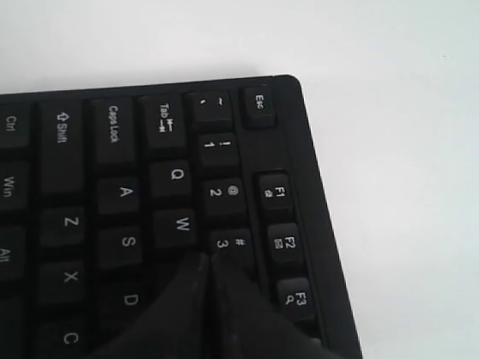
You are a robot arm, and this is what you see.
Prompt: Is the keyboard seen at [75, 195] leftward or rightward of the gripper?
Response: left

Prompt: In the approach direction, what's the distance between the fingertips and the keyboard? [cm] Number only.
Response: 3.9

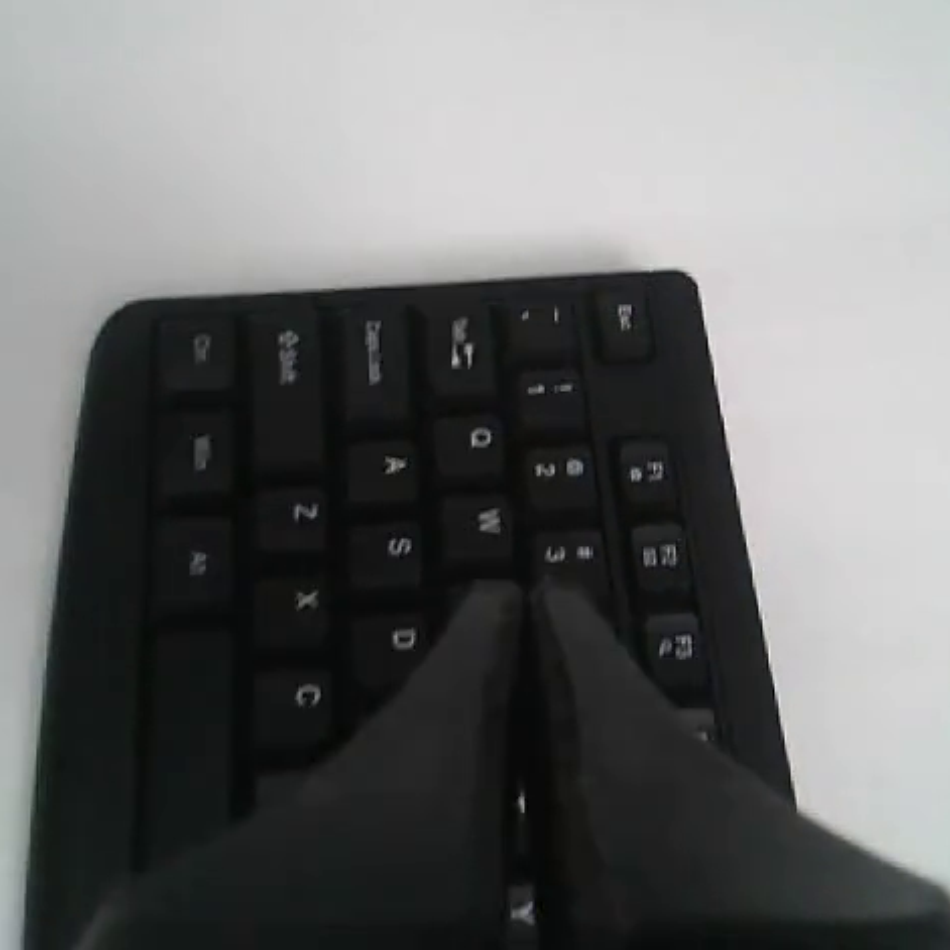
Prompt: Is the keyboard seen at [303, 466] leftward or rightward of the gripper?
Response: left

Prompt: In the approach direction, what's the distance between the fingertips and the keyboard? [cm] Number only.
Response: 9.4

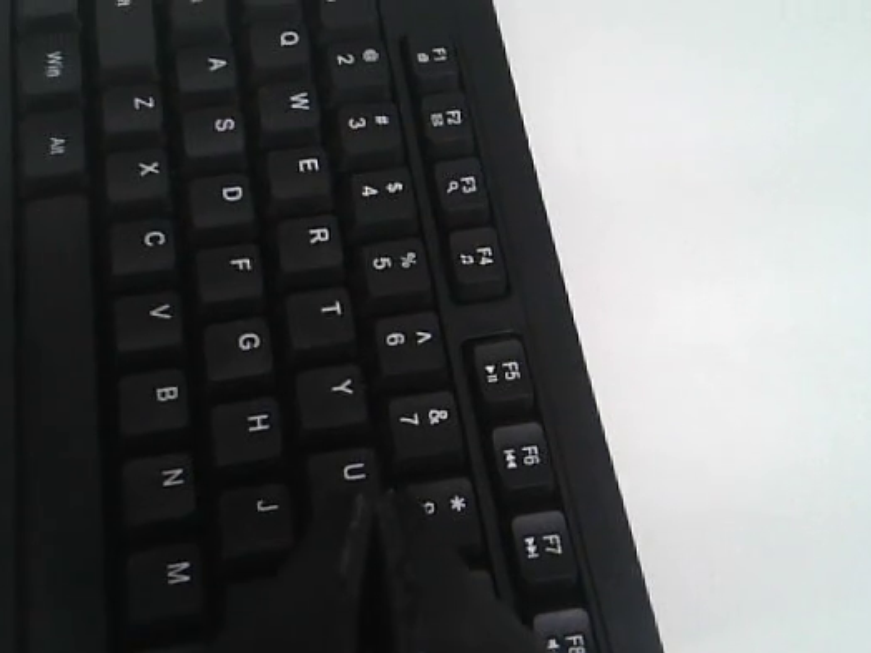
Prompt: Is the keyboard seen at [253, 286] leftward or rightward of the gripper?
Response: left

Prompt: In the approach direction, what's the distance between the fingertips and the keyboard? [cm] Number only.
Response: 8.0

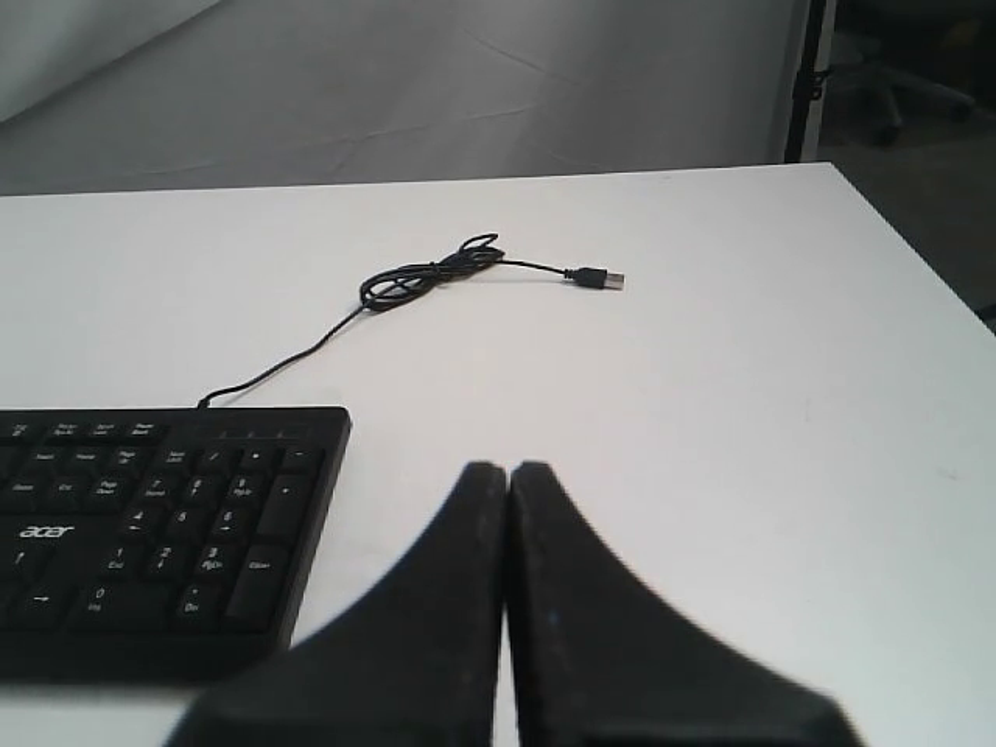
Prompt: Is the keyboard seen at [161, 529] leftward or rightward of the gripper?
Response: left

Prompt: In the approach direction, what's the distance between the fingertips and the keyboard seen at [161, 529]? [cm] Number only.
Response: 17.8

